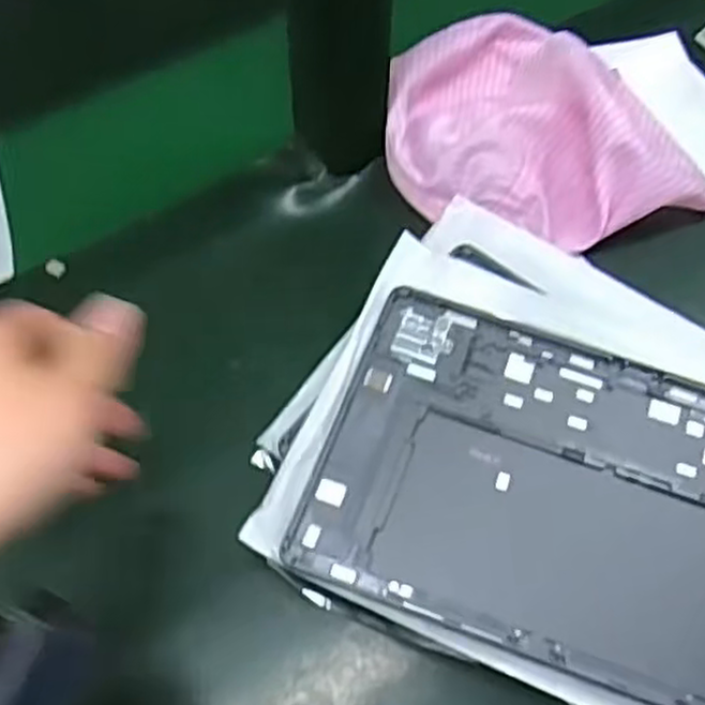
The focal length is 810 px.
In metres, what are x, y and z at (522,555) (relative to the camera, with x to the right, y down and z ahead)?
(0.083, 0.099, 0.388)

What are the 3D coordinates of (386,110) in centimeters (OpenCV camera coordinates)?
(2.1, -15.0, 52.1)

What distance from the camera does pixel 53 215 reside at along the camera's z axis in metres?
0.585

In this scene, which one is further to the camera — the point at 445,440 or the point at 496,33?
the point at 496,33

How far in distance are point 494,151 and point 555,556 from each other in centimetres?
25.4

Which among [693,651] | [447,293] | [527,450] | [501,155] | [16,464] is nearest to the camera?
[16,464]

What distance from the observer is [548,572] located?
38.4 centimetres

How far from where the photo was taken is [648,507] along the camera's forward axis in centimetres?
40.0

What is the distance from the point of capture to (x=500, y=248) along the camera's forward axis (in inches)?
19.02

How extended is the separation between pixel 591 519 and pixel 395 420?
0.110 meters

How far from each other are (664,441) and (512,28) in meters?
0.313

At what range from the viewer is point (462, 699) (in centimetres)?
38.4

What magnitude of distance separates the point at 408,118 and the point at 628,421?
248mm

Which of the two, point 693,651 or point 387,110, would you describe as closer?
point 693,651

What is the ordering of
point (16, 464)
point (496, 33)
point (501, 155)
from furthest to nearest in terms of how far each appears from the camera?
point (496, 33), point (501, 155), point (16, 464)

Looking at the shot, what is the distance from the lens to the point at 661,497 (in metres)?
0.401

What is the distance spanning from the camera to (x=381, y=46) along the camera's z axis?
482mm

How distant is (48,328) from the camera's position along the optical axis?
31.9cm

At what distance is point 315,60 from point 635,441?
0.282 metres

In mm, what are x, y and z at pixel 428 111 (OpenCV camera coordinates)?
(50, -159, 554)

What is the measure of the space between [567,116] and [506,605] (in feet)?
1.036

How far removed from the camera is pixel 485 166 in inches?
20.06

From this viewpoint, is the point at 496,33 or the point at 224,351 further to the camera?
the point at 496,33
